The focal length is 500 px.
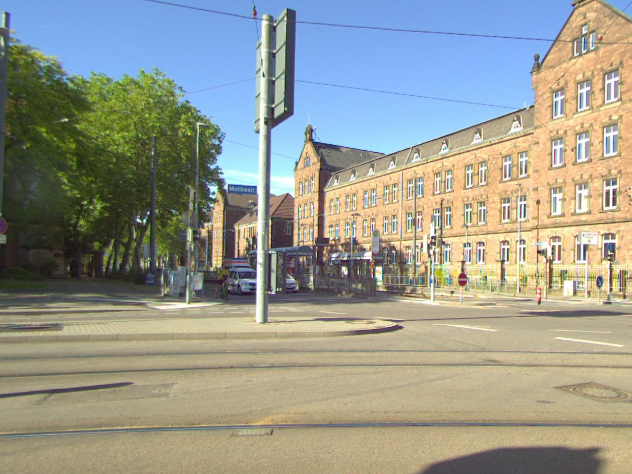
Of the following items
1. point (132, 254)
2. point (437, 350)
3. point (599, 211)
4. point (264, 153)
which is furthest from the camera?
point (132, 254)

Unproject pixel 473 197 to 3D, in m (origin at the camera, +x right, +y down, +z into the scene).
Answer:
(15.85, -3.78, 48.54)

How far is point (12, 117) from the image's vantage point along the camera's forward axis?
24563 mm

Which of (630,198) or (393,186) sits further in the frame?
(393,186)

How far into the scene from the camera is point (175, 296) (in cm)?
2122

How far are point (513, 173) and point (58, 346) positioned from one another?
139 ft

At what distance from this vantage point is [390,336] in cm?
970

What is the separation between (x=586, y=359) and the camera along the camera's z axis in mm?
7435

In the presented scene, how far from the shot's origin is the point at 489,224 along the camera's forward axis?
4653 cm

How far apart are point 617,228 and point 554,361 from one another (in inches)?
1248

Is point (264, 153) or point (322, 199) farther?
point (322, 199)

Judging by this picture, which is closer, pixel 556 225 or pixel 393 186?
pixel 556 225

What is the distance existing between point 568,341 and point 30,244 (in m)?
63.0

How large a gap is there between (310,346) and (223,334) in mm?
2106

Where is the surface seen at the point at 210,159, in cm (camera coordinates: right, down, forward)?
(-985, -703, 4881)

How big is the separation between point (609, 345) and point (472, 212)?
41.2m

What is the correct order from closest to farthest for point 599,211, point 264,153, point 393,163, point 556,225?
point 264,153, point 599,211, point 556,225, point 393,163

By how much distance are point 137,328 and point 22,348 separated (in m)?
2.01

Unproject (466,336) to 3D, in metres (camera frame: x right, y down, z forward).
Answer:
(3.06, 1.93, 9.72)

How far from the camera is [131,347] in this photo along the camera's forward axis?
859 cm

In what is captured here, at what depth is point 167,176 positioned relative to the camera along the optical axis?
42258 mm

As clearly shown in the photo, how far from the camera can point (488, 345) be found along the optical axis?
903cm

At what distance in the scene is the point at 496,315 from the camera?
13786 millimetres
